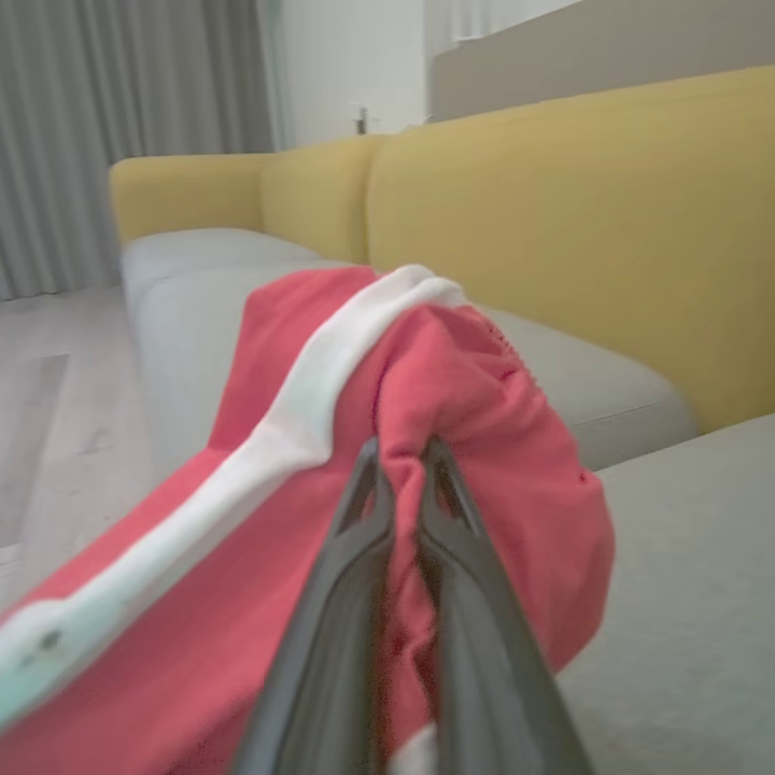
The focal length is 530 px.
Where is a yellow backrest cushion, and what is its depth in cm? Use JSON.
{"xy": [700, 216], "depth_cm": 59.8}
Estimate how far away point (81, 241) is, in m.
2.936
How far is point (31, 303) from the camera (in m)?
2.740
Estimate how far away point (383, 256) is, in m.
1.382
